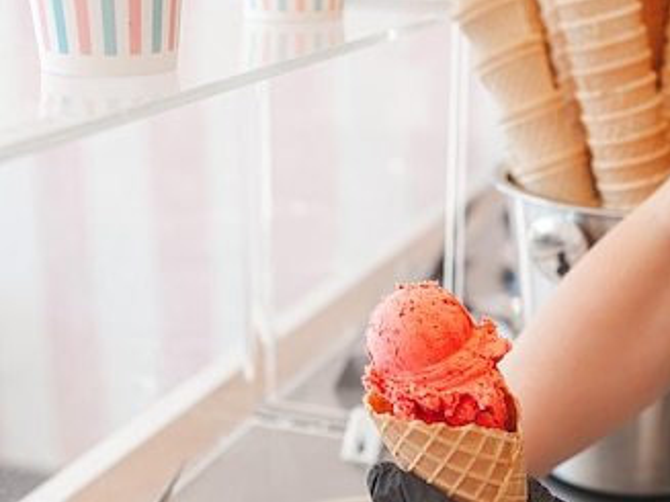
distance from camera to the metal bucket of cones at pixel (664, 425)? [mm] Answer: ~1097 millimetres.
distance from camera to the pink ice cream scoop at pixel (435, 361)? [mm] Answer: ~750 millimetres.
distance from camera to the rolled waffle cone at pixel (464, 466)? [mm] Answer: ~774 millimetres.
how long the pink ice cream scoop at pixel (435, 361) in real life
[mm] Answer: ~75 millimetres.
